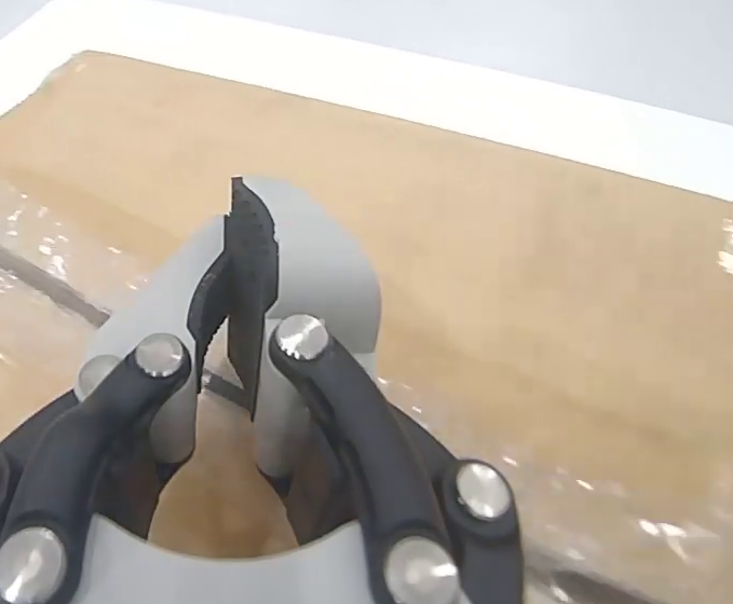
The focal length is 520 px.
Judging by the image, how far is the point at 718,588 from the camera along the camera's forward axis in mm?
115

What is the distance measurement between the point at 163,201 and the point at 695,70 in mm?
1584

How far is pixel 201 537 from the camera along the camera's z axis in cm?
12.1

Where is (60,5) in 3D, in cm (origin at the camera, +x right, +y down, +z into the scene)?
(-38.7, -37.7, 54.4)

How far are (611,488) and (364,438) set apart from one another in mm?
73

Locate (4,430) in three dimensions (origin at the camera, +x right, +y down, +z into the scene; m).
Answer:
(-0.100, 0.038, 0.131)

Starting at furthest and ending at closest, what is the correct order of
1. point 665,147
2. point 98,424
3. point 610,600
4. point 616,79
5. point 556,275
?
point 616,79
point 665,147
point 556,275
point 610,600
point 98,424

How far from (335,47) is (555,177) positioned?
37.2 centimetres

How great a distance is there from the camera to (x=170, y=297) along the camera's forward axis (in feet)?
0.31

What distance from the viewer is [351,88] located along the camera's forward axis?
17.56 inches

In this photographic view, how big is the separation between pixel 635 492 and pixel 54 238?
0.18 meters

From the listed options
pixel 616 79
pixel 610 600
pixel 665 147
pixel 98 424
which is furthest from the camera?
pixel 616 79

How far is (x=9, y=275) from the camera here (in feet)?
0.50

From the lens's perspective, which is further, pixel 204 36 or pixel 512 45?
pixel 512 45

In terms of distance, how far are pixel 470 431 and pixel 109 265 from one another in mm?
116

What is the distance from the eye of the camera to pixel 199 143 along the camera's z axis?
0.622 feet

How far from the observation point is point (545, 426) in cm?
13.3

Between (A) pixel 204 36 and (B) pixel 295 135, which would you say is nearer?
(B) pixel 295 135

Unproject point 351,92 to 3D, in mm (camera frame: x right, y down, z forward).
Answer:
(-13, -185, 445)

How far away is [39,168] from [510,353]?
183mm

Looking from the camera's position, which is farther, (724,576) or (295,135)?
(295,135)

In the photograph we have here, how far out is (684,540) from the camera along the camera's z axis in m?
0.12

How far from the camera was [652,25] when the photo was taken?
1.47 m
